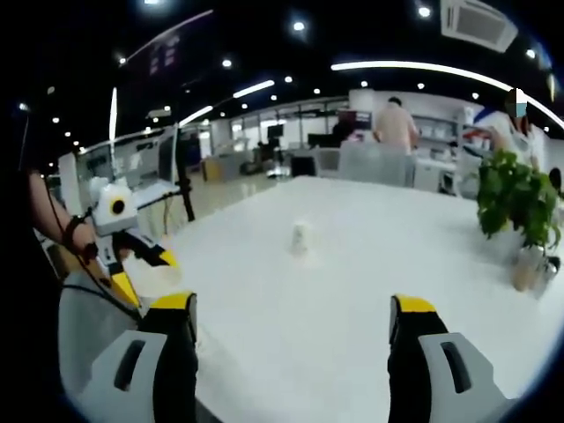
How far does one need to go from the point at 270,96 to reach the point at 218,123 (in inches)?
71.34

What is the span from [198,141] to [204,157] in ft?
1.757

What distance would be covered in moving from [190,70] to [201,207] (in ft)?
9.626

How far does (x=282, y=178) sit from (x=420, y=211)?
14.203ft

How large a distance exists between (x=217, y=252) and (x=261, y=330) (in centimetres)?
28.0

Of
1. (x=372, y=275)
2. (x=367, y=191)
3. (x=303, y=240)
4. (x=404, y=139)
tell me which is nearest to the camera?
(x=372, y=275)

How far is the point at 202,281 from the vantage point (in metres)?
0.364

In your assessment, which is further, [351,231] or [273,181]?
[273,181]

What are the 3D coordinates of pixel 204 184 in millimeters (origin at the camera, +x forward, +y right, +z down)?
(4965, -2505, -860)

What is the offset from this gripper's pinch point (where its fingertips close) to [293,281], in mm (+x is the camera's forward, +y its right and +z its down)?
(232, -6, 80)

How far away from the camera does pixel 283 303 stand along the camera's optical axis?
30.7 cm

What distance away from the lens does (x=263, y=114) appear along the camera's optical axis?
5.201m

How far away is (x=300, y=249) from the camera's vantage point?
43.4cm

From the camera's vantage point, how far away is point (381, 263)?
38.1cm

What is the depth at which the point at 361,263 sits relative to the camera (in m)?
0.392

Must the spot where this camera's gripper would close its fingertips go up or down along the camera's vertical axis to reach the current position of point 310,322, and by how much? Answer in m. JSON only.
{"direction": "down", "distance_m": 0.119}

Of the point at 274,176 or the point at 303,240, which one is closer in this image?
the point at 303,240

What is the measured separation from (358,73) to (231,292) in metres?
5.057

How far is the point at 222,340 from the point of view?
9.04 inches

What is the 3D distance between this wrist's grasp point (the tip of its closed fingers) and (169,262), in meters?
0.195

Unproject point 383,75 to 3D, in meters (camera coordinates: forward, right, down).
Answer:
(3.254, 2.312, -3.455)

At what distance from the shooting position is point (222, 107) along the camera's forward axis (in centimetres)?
487.3

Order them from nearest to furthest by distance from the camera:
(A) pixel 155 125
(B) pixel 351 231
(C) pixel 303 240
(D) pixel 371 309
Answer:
(D) pixel 371 309 → (C) pixel 303 240 → (B) pixel 351 231 → (A) pixel 155 125

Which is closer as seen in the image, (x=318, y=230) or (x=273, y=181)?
(x=318, y=230)

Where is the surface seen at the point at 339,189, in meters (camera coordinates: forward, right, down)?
(0.956, 0.258, -0.128)

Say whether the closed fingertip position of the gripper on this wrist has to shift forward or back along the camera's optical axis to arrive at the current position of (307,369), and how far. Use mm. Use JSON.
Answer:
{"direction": "forward", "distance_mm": 57}

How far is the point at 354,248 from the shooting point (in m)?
0.453
